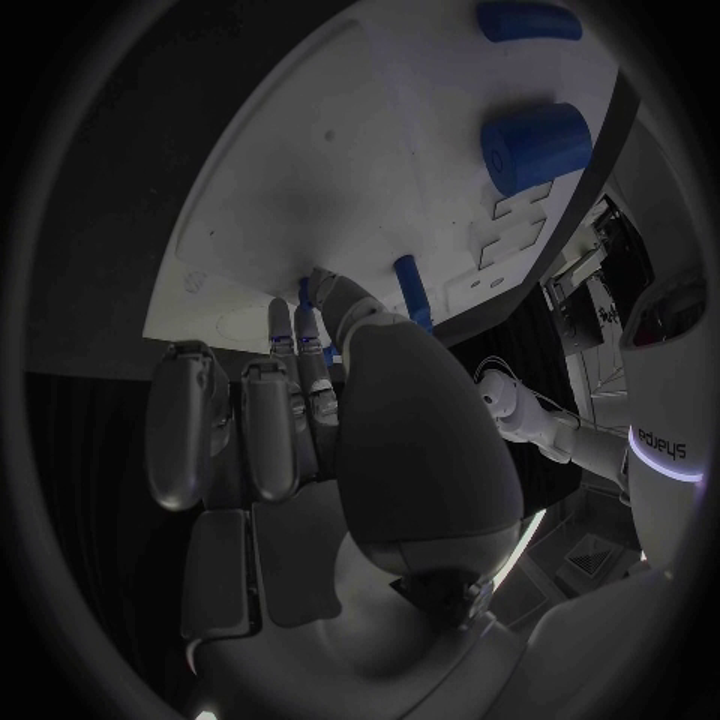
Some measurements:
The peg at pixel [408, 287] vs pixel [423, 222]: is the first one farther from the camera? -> yes
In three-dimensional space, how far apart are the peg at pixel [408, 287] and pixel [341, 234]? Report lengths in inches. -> 2.2 inches
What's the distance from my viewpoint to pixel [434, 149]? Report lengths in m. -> 0.077 metres
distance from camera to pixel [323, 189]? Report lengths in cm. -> 7.5 centimetres
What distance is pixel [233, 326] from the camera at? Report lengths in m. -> 0.165 metres
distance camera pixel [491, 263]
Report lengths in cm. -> 16.0 centimetres
